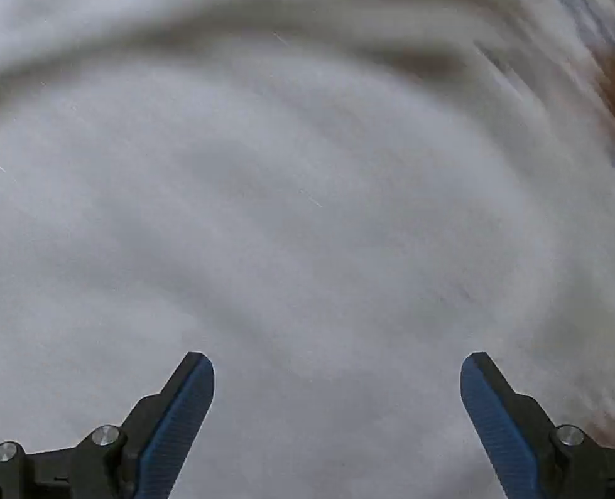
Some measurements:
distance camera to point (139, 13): 31.5 centimeters.
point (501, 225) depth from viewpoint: 30.1 centimeters.
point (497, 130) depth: 31.2 centimeters.
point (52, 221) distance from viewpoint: 28.8 centimeters.
